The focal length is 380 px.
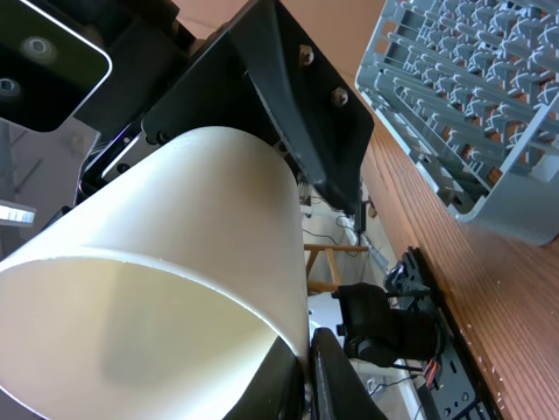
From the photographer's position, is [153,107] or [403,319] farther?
[403,319]

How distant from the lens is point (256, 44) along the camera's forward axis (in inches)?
4.74

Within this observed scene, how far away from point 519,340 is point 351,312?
0.184 metres

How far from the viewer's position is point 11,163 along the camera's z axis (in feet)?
11.290

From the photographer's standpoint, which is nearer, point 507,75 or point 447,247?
point 507,75

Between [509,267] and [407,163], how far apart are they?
305 millimetres

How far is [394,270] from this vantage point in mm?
602

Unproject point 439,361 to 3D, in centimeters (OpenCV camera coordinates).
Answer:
(20.5, 19.3, 46.8)

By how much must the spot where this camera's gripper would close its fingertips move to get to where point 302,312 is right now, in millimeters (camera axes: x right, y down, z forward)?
(-1, -12, -13)

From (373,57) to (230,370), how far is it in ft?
2.361

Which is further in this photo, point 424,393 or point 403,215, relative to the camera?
point 403,215

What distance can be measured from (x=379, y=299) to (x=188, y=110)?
0.373m

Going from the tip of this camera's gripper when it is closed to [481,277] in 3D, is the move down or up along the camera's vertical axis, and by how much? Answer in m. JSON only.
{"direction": "down", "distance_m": 0.051}

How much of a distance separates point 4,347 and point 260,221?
65 millimetres

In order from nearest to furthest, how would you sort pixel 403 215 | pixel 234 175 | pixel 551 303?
pixel 234 175 < pixel 551 303 < pixel 403 215

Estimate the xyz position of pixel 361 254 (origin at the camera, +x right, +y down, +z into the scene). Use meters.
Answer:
(0.538, 0.291, 2.426)

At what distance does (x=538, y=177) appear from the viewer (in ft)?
1.105

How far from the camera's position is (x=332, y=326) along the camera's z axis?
0.431m

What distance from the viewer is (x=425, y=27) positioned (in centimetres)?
65.5

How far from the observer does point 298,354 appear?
0.076m

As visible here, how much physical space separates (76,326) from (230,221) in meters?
0.062

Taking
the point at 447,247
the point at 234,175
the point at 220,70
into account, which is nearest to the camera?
the point at 234,175

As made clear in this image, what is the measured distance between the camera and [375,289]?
0.461 meters

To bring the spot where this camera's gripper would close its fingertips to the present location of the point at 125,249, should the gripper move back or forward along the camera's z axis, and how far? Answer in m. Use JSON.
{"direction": "back", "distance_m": 0.026}

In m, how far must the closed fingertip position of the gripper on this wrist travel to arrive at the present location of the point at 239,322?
0.038

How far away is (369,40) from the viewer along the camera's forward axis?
768mm

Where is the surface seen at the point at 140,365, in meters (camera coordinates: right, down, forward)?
(-0.043, 0.049, 0.121)
